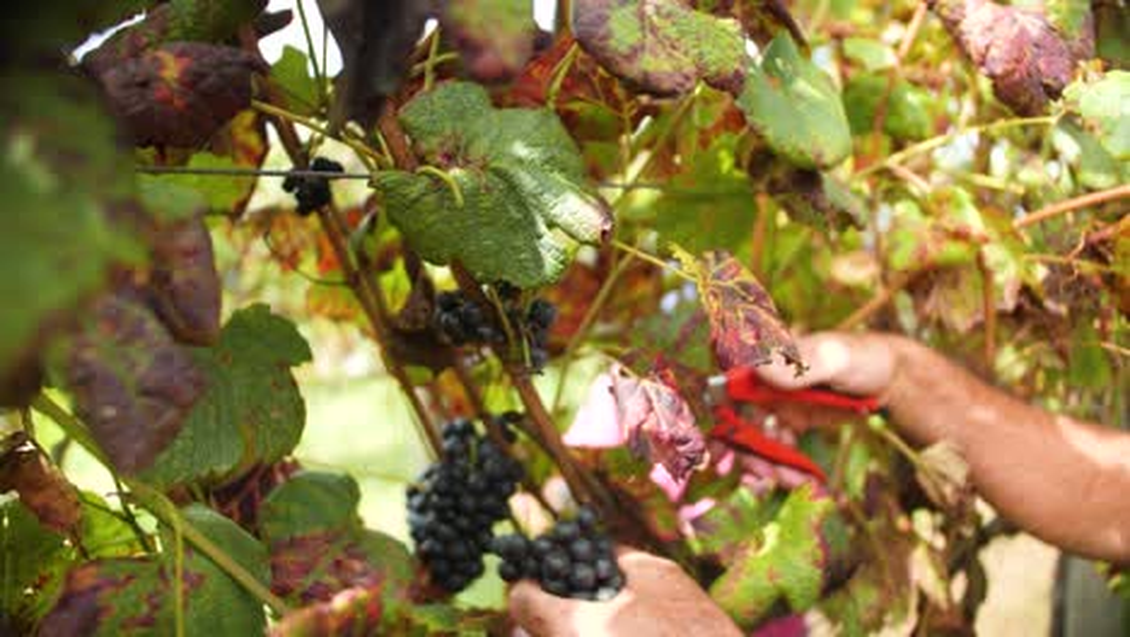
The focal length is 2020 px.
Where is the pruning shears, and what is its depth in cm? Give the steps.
Location: (771, 396)
Edge pixels: (708, 404), (880, 408)
Apparent size = sqrt((880 - 708)**2 + (408 - 404)**2) = 172 px
Actual size ~ 11.4 cm
Depth = focal length * actual size / apparent size = 2020 * 11.4 / 172 = 133.9 cm
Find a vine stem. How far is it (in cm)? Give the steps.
Location: (360, 283)
Edge pixels: (274, 104), (438, 457)
Apparent size = sqrt((438 - 274)**2 + (457 - 104)**2) = 389 px
Actual size ~ 24.1 cm
Depth = focal length * actual size / apparent size = 2020 * 24.1 / 389 = 125.1 cm
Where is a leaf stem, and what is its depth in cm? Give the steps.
Location: (158, 505)
Edge pixels: (37, 396), (286, 611)
Apparent size = sqrt((286 - 37)**2 + (611 - 396)**2) = 329 px
Actual size ~ 16.9 cm
Depth = focal length * actual size / apparent size = 2020 * 16.9 / 329 = 103.8 cm
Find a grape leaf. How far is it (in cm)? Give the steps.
Location: (493, 189)
Edge pixels: (402, 119), (595, 242)
Apparent size = sqrt((595 - 402)**2 + (242 - 119)**2) = 229 px
Actual size ~ 11.6 cm
Depth = focal length * actual size / apparent size = 2020 * 11.6 / 229 = 102.3 cm
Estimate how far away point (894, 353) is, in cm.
137.3
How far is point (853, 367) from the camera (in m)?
1.339
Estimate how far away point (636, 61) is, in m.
0.964
